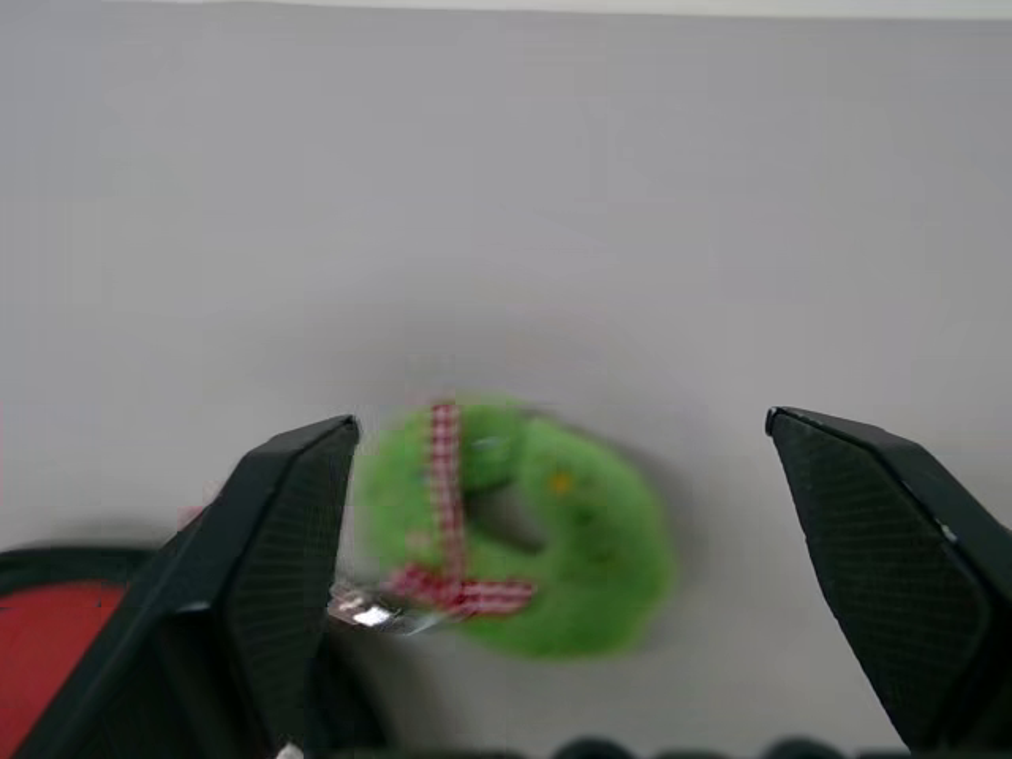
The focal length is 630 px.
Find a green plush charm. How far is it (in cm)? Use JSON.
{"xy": [581, 596], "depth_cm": 14.5}
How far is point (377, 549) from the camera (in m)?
0.16
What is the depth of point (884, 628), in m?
0.07
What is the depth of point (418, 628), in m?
0.15
